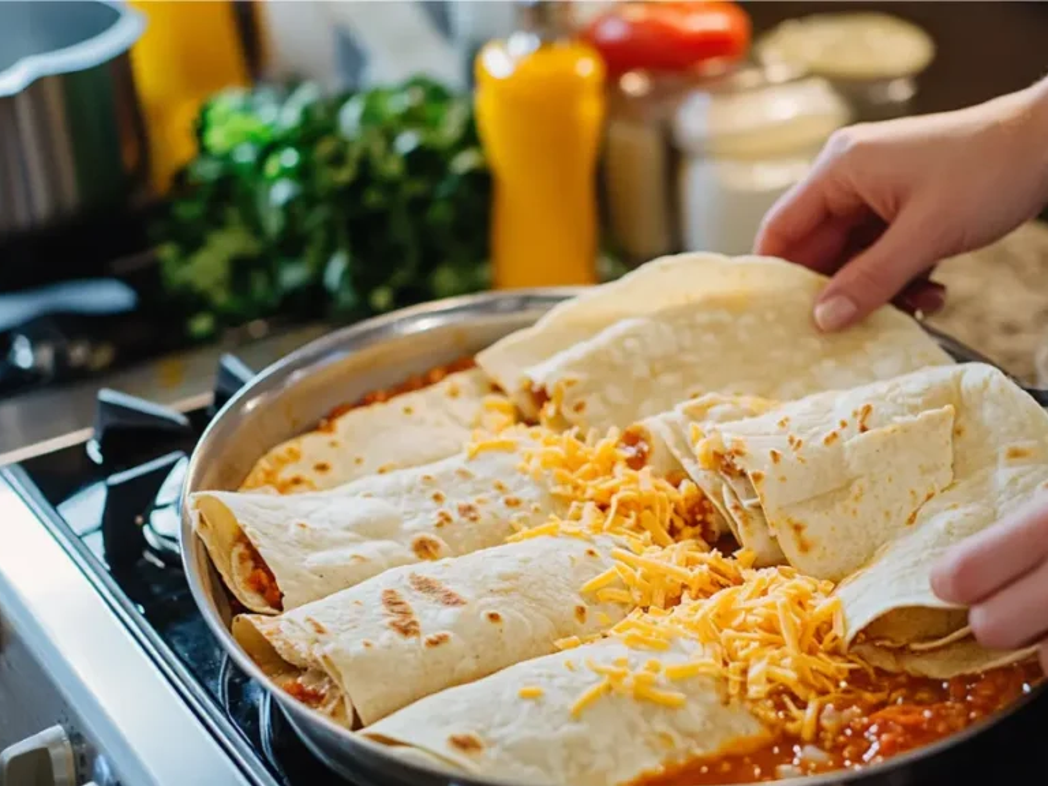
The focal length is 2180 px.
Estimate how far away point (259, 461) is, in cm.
88.2
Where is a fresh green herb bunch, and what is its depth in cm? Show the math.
Pixel: (326, 205)
Edge pixels: (156, 238), (486, 173)
Span in pixels = √((486 − 156)² + (238 − 173)²) = 336 px
Actual span ≈ 17.2 cm
Distance = focal length × actual span ÷ span in pixels = 2180 × 17.2 ÷ 336 = 111.6 cm
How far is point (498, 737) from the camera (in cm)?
70.5
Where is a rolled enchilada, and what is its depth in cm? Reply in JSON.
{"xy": [878, 493], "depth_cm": 79.3}
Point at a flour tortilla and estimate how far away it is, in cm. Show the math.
Pixel: (696, 341)
Edge pixels: (478, 358), (921, 329)
Span in pixels = √((921 − 478)² + (358 − 329)²) = 444 px
Actual span ≈ 18.2 cm
Distance = focal length × actual span ÷ span in pixels = 2180 × 18.2 ÷ 444 = 89.4 cm
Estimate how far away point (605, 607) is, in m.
0.779
